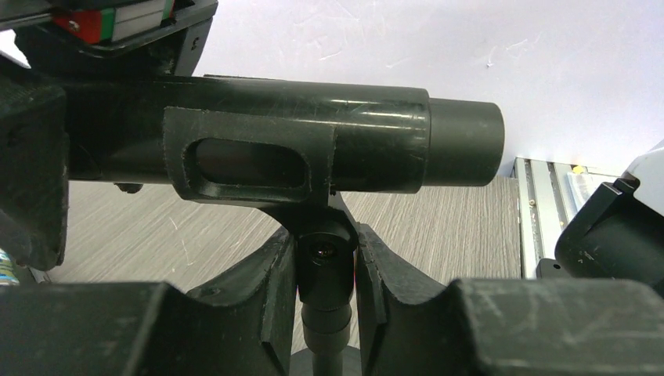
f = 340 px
Is it more than 40 in from the camera to the wall at 392,47?
(A) Yes
(B) No
(B)
I'm wondering how far the surface at 339,64 is from the microphone at 313,141.
(A) 8.8 in
(B) 81.6 in
(C) 38.8 in
(D) 18.5 in
(D)
What's the range from the camera to the microphone at 313,141?
(A) 1.1 in
(B) 1.9 in
(C) 3.5 in
(C)
Relative to the camera, is the surface at 50,146 nearer than the surface at 405,244?
(A) Yes
(B) No
(A)
Work out how far the surface at 465,63 is from the camera's viewpoint.
(A) 10.4 in
(B) 53.7 in
(C) 31.0 in
(D) 17.9 in
(D)
What depth does the camera see the surface at 459,179 at?
(A) 1.0 in
(B) 3.7 in
(C) 1.9 in
(D) 7.2 in
(B)
